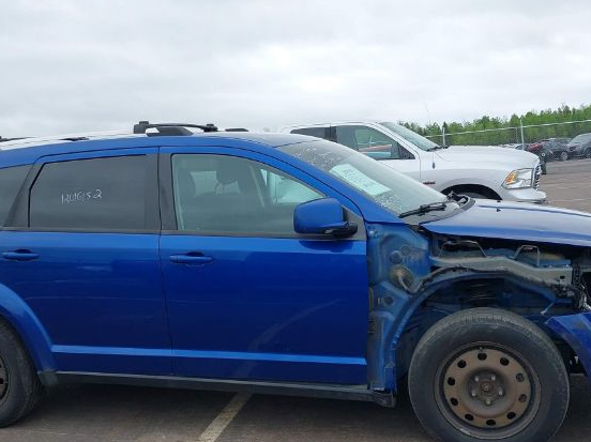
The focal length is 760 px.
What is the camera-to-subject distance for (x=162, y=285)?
173 inches

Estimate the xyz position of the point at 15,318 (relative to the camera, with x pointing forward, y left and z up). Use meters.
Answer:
(4.71, 1.76, -0.61)

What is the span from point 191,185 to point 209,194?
5.4 inches

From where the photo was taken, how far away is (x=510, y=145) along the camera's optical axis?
32.5 meters

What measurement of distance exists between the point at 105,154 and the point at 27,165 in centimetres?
59

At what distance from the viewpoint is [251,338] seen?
14.1 ft

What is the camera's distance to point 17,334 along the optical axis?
4.84 m

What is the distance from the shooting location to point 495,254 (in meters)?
4.14

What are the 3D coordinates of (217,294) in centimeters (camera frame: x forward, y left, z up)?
(431, 44, -42)

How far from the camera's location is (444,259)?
13.5 feet

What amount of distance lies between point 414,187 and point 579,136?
32361mm

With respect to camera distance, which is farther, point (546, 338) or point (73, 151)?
point (73, 151)

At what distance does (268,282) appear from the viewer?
165 inches

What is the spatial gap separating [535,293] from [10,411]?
131 inches

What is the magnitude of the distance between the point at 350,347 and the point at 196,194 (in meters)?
1.30

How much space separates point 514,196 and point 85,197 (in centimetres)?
649

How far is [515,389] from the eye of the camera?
397 centimetres

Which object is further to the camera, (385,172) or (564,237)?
(385,172)

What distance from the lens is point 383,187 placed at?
464 centimetres

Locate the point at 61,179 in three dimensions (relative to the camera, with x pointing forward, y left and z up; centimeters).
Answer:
(484, 150, 27)

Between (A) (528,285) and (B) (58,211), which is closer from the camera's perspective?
(A) (528,285)
